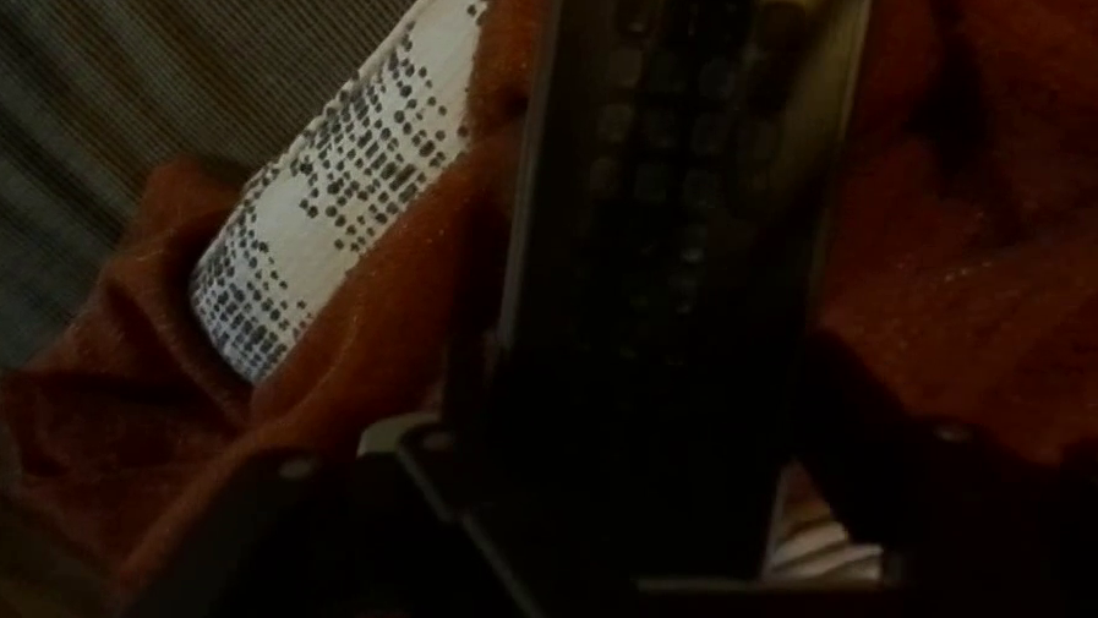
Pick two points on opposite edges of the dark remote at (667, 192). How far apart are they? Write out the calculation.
True span: about 5.0 cm
Endpoints: (521, 168), (825, 219)
Apparent span = sqrt((825 - 521)^2 + (219 - 168)^2) = 308 px
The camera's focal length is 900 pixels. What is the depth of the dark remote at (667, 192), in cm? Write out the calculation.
Distance from the camera = focal length * true span / apparent span = 900 * 5.0 / 308 = 14.6 cm
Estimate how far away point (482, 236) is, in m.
0.33
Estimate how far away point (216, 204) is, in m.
0.52
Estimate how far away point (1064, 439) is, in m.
0.24
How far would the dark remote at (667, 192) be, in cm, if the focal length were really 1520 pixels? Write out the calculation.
Distance from the camera = focal length * true span / apparent span = 1520 * 5.0 / 308 = 24.7 cm
